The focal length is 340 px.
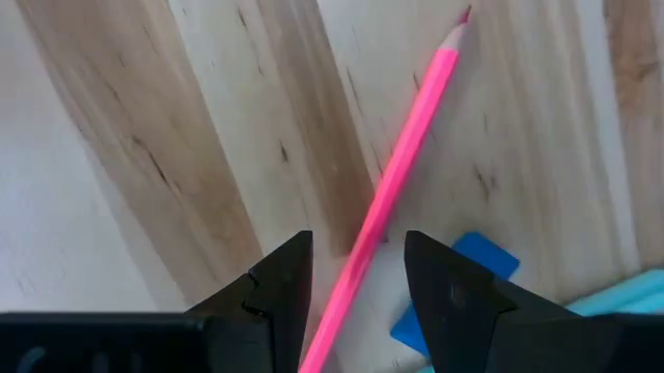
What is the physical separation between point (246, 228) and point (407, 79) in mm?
75

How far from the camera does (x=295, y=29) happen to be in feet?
0.35

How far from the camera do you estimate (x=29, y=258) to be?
118 mm

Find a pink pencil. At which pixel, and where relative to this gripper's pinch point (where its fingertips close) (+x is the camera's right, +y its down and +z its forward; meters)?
(399, 171), offset (0.012, -0.025, 0.004)

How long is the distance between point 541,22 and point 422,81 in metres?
0.04

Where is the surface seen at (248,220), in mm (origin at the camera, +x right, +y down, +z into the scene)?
(-30, 11, 118)

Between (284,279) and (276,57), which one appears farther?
(276,57)

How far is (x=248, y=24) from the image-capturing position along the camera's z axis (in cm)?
10.7

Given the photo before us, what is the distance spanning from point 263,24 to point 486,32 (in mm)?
72

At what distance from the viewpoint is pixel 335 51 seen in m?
0.11

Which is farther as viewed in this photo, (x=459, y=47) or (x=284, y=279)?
(x=459, y=47)

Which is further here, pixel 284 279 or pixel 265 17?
pixel 265 17

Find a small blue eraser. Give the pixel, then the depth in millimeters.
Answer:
(487, 252), 117 millimeters

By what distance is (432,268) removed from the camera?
0.08 meters

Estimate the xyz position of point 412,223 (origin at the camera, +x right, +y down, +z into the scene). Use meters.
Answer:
(0.028, 0.012, 0.120)

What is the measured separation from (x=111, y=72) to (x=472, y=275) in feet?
0.40

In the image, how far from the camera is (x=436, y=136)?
114 millimetres

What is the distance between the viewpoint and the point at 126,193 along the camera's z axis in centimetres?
11.5

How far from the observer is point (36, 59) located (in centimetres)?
10.7
